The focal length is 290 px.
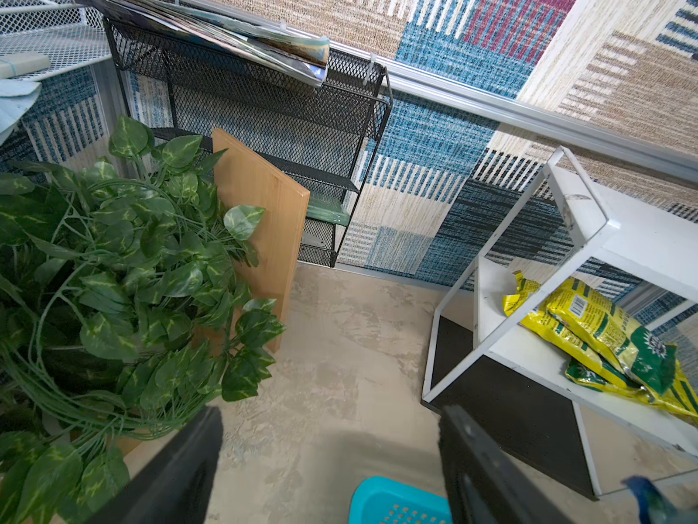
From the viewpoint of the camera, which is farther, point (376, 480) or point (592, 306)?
point (592, 306)

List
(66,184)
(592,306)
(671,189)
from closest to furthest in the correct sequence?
(66,184) < (592,306) < (671,189)

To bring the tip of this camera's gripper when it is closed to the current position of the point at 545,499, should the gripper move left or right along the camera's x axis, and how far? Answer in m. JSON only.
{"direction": "right", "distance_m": 0.044}

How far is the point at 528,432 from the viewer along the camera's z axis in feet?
1.714

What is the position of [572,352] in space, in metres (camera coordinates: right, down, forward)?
(0.288, 0.109, 0.398)

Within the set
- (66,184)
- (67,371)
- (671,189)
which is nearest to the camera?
(67,371)

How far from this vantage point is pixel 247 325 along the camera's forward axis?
0.320 m

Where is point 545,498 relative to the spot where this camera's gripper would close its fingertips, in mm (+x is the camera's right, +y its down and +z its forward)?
(45, -4, -34)

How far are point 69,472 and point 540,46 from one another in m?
0.682

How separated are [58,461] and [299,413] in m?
0.292

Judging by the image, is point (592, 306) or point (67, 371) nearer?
point (67, 371)

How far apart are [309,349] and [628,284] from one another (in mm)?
814

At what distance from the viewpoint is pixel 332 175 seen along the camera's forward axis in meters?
0.525

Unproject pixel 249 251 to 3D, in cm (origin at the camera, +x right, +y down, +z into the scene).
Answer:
(-11.9, -1.2, 34.3)

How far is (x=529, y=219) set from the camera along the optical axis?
677 millimetres

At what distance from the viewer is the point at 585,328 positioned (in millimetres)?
389

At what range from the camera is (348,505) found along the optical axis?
38.5 cm

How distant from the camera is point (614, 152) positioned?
1.674 feet

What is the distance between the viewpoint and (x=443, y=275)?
0.762 meters

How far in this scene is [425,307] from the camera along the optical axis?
67.6 centimetres

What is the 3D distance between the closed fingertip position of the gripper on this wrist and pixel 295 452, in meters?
0.374

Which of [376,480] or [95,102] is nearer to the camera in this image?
[376,480]

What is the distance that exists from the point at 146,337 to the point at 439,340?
0.535 m

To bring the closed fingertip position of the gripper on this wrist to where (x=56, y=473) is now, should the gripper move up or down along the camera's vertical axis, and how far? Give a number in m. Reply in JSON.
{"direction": "down", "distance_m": 0.086}

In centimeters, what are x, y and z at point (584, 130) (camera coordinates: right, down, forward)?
(38.2, -20.1, 49.2)

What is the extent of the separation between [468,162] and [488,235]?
191 millimetres

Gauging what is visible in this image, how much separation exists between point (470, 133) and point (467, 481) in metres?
0.559
